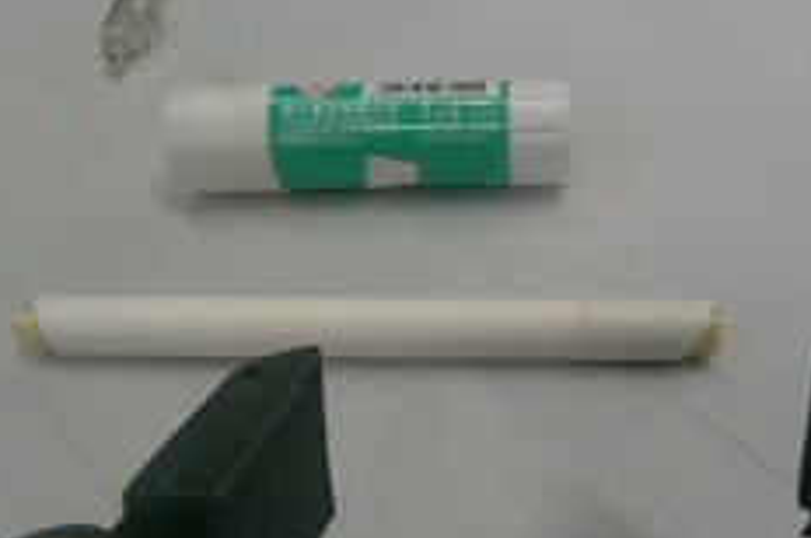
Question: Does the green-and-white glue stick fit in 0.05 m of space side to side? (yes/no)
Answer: yes

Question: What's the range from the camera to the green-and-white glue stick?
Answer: 0.180 m

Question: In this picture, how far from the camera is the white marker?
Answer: 0.159 m

